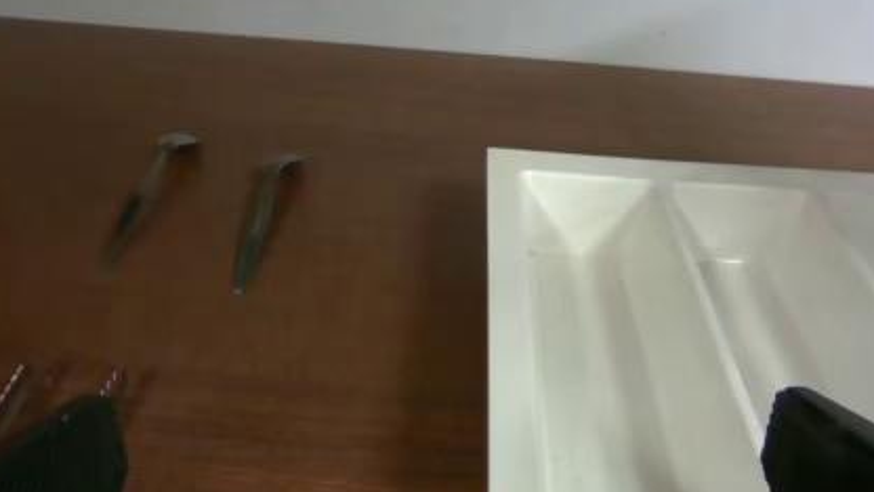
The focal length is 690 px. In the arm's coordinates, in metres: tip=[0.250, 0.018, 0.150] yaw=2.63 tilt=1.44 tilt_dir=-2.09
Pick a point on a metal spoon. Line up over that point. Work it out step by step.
Metal spoon: pixel (179, 141)
Going straight down, the gripper lands: below the image
Error right in the image ≈ -0.175 m
Error up in the image ≈ 0.338 m
Image right, in the arm's axes = (cos(yaw), sin(yaw)) = (cos(2.63), sin(2.63)) = (-0.872, 0.490)
Image up, in the arm's axes = (-sin(yaw), cos(yaw)) = (-0.490, -0.872)
Move = error right · image right + error up · image up = -0.175 · (-0.872, 0.490) + 0.338 · (-0.490, -0.872) = (-0.013, -0.380) m
New position = tip + move = (0.250, 0.018) + (-0.013, -0.380) = (0.237, -0.362) m
Length of the move = √((-0.013)² + (-0.380)²) = 0.380 m
Lined up before the move (within 0.02 m)? 0.380 ≥ 0.02, so no
